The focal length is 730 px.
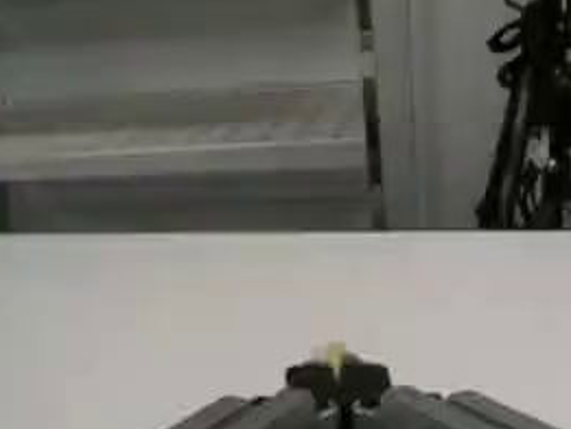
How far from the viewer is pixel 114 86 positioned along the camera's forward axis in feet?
4.862

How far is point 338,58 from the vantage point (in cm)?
134.0

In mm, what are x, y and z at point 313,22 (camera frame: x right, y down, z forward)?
(53, -349, 1330)

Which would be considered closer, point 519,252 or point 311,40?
point 519,252

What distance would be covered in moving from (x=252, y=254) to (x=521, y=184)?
0.627 m

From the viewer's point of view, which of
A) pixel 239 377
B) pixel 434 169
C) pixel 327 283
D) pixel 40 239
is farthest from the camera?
pixel 434 169

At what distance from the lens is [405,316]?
0.437 metres

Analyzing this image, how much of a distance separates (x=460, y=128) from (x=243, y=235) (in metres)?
0.994

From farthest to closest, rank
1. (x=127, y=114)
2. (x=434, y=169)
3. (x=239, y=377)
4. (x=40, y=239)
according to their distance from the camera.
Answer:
(x=434, y=169) → (x=127, y=114) → (x=40, y=239) → (x=239, y=377)

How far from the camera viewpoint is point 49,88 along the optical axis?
1.520 meters

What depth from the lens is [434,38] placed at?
1.431 meters

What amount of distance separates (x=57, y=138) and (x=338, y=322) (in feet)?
3.038

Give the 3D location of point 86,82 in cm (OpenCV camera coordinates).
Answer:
(-40.2, -26.8, 149.4)

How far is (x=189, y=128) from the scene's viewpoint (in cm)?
120.6

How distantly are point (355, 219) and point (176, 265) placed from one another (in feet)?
2.893

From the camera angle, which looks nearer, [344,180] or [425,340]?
[425,340]

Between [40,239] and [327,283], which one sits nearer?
[327,283]

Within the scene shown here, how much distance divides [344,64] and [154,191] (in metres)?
0.474

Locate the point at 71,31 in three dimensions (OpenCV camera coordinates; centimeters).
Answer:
(-42.4, -36.2, 146.3)

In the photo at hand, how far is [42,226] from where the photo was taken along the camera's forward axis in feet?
5.268

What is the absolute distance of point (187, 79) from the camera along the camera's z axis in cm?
143.4

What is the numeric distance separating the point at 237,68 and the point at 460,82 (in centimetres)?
44.7

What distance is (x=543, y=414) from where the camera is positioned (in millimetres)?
335
